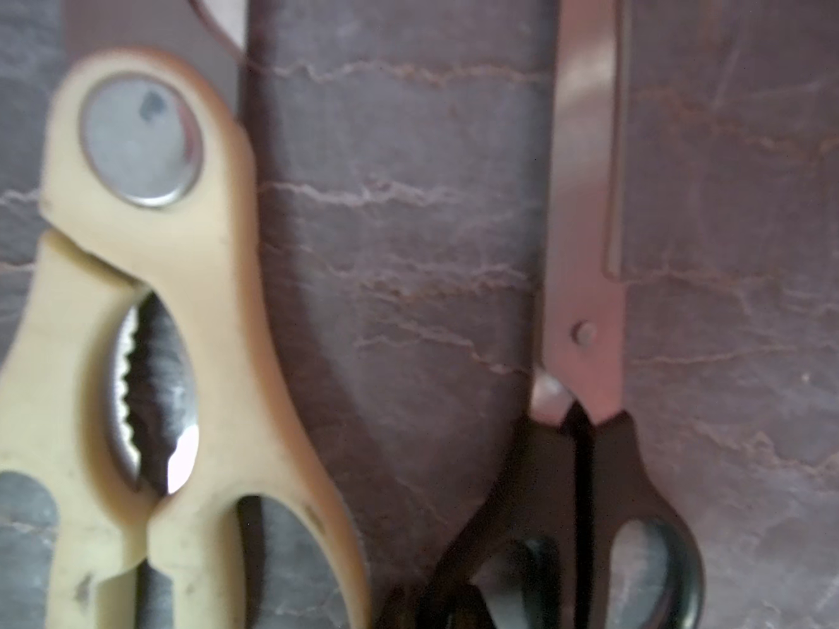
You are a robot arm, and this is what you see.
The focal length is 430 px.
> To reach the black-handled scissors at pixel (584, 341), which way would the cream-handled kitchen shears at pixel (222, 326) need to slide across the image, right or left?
Right.
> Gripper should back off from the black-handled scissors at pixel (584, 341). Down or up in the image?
Down.
